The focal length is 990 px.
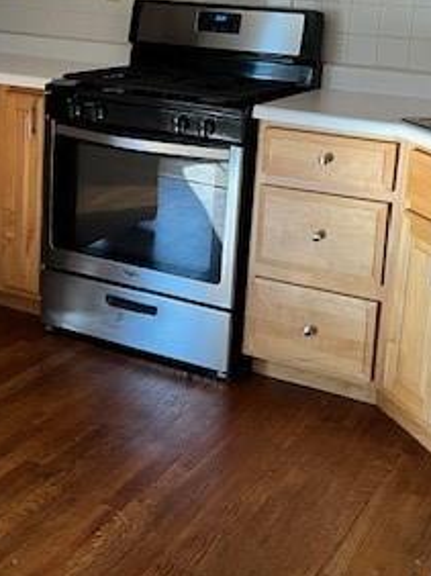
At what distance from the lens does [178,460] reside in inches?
109

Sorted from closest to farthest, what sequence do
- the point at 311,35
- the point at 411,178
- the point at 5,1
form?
the point at 411,178, the point at 311,35, the point at 5,1

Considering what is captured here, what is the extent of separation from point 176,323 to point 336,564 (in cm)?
114

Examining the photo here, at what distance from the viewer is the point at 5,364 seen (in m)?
3.29

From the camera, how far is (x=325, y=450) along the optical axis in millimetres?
2888

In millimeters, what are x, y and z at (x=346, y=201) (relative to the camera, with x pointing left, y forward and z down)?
(-393, 3016, -265)

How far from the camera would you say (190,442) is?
9.41 feet

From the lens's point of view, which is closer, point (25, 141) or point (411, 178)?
point (411, 178)

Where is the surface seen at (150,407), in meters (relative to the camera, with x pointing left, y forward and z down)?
(0.20, 3.06, 0.36)

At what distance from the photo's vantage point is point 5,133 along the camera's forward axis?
11.5ft

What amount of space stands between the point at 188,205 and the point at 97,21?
43.1 inches

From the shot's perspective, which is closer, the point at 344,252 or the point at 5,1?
the point at 344,252

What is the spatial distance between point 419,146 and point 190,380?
3.51 ft

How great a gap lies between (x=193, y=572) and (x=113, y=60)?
2213 millimetres

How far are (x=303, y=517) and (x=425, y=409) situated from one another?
55 centimetres

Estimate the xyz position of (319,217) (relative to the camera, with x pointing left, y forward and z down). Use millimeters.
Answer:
(-318, 3065, -219)

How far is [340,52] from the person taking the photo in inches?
136

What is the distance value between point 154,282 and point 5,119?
83cm

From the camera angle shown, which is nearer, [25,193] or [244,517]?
[244,517]

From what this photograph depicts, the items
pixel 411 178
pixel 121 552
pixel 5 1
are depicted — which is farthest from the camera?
pixel 5 1

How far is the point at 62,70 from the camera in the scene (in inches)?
141

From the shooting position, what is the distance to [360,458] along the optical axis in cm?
286

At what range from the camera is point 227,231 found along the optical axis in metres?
3.14
